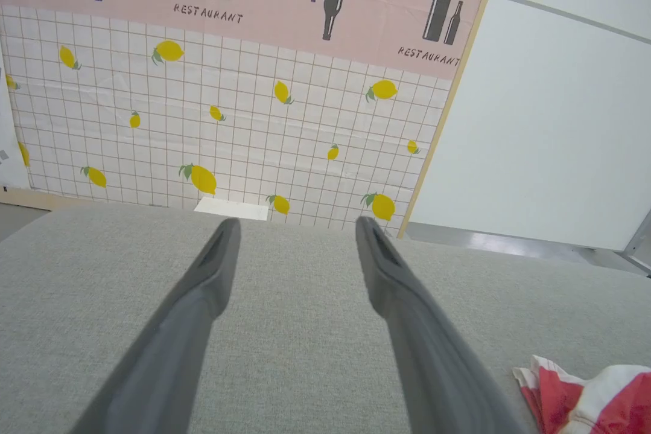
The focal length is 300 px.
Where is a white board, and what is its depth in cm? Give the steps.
Pixel: (551, 166)
Edge pixels: (529, 237), (597, 27)
Apparent size = sqrt((597 - 529)^2 + (237 - 27)^2) = 221 px
Actual size ≈ 78.9 cm
Distance = focal length * actual size / apparent size = 300 * 78.9 / 221 = 107.1 cm
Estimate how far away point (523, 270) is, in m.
0.43
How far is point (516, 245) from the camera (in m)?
1.18
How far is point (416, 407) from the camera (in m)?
0.07
